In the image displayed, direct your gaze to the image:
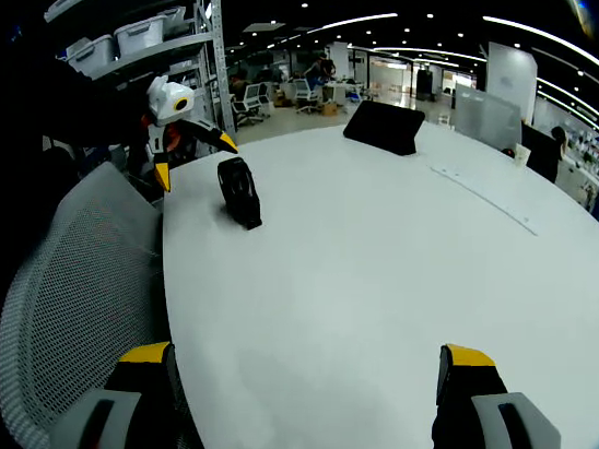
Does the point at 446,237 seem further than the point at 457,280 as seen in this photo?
Yes

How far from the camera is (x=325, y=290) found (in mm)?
233

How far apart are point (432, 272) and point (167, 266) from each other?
337 millimetres

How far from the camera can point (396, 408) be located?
0.130 m

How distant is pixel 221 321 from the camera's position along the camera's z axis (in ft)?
0.693

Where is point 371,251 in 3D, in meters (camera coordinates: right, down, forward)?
(0.086, 0.033, 0.268)

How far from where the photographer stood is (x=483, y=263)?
22.8 centimetres

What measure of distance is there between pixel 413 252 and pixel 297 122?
3669 millimetres

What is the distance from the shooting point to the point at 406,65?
4444 mm

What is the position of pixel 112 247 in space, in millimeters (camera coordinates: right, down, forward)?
(-243, 27, 226)

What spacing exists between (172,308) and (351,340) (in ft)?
0.645

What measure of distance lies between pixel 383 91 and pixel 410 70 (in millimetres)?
1116

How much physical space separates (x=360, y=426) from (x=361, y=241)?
21.1cm

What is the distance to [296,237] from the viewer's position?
0.300m

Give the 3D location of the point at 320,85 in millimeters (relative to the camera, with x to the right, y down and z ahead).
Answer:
(405, -2830, 4099)

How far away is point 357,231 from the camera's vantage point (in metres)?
0.300

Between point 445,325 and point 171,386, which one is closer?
point 171,386

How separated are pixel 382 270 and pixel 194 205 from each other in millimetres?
331

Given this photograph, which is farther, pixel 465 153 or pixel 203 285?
pixel 465 153

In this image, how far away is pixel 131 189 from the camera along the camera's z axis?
1.164 ft

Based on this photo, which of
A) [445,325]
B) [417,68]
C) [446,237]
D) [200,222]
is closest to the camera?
[445,325]

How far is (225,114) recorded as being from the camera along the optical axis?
1.239 meters

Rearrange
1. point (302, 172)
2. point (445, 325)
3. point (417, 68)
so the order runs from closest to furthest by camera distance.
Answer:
point (445, 325) < point (302, 172) < point (417, 68)
